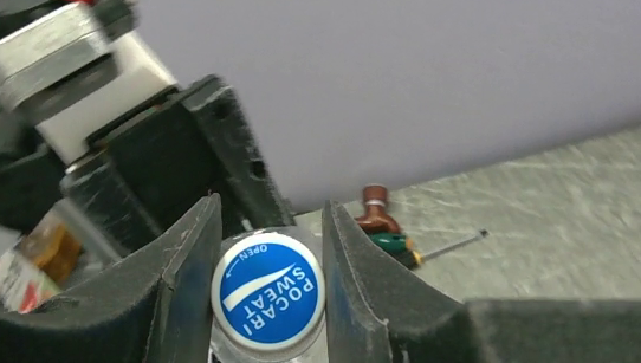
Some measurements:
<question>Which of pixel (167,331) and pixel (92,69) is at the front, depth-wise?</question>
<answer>pixel (167,331)</answer>
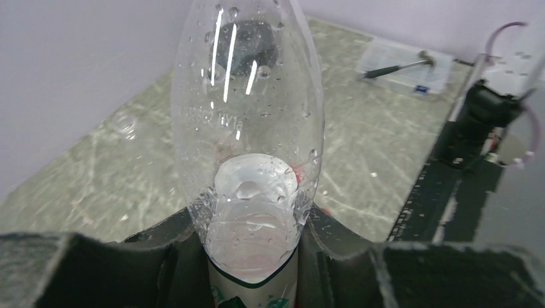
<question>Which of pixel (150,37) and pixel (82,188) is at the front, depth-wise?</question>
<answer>pixel (82,188)</answer>
